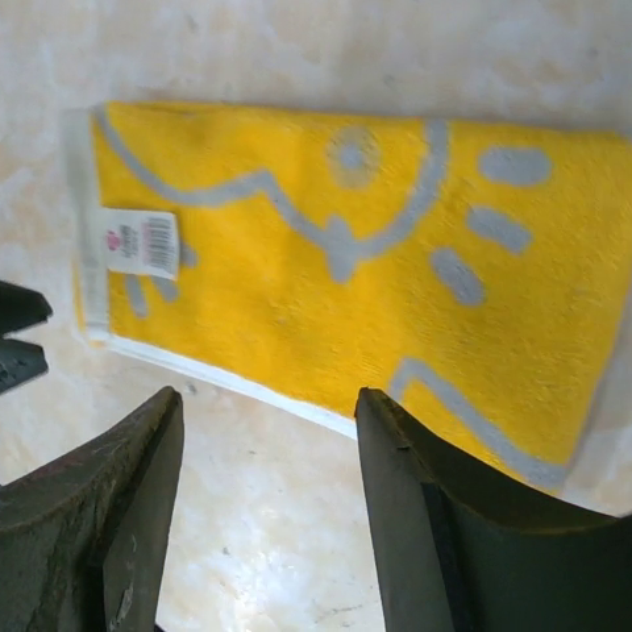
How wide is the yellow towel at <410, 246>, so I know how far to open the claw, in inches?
4.4
